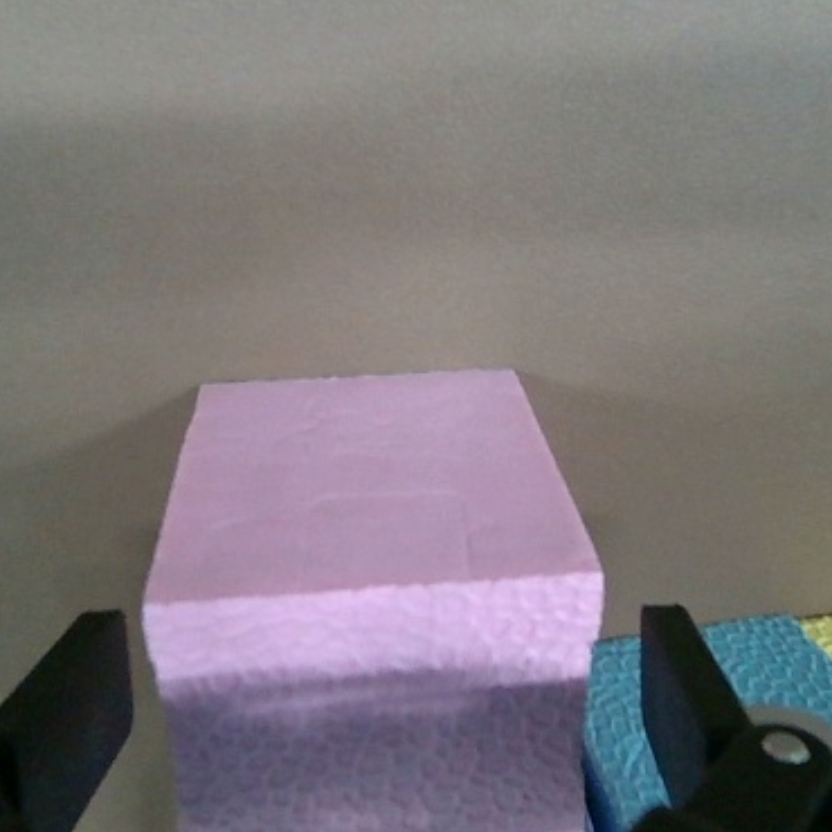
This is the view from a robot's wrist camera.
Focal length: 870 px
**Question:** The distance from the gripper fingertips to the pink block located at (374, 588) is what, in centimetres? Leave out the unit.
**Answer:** 5.8

